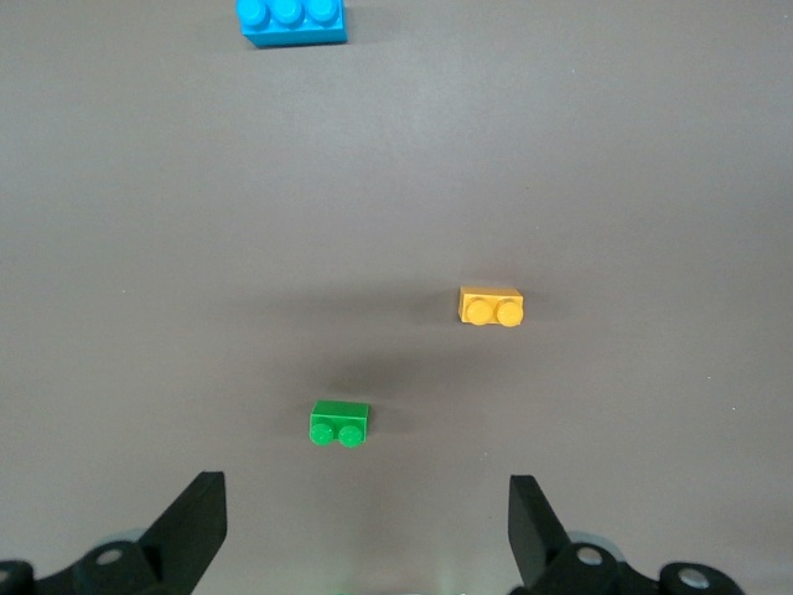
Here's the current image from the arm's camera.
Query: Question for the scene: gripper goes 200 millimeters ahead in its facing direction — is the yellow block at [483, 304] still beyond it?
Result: yes
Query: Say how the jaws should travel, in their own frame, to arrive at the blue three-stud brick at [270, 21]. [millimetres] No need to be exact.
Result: 108 millimeters left, then 294 millimeters up, then 297 millimeters forward
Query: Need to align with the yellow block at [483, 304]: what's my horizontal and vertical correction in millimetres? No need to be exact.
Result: 95 millimeters right, then 32 millimeters up
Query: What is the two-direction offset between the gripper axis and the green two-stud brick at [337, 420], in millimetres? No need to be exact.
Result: 60 millimeters left, then 100 millimeters down
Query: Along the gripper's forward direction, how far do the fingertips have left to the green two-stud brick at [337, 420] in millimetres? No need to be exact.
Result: about 359 millimeters
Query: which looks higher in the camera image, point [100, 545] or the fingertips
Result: the fingertips
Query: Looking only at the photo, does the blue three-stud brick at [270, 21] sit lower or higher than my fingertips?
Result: higher
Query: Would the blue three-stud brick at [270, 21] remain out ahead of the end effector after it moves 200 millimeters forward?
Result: yes
